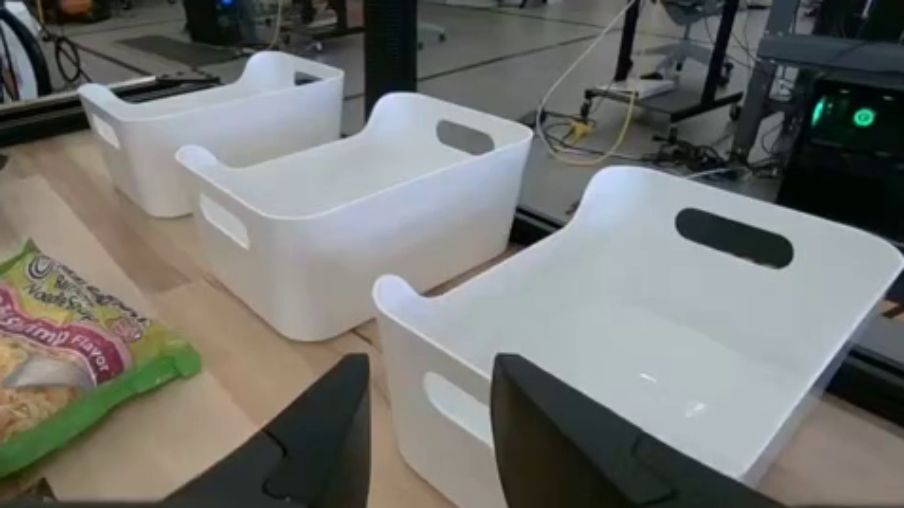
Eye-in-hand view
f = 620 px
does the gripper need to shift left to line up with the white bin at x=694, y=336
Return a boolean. False
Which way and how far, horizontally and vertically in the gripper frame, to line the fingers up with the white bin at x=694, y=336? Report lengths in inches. 6.4 inches to the right, then 3.7 inches down
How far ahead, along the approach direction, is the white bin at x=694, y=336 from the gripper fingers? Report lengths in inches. 8.2 inches
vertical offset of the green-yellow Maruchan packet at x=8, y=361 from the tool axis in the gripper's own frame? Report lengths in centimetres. 6.9 centimetres down
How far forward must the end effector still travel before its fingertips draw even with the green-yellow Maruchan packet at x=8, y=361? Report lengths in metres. 0.135 metres
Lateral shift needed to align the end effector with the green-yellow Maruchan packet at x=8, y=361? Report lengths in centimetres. 16.9 centimetres to the left
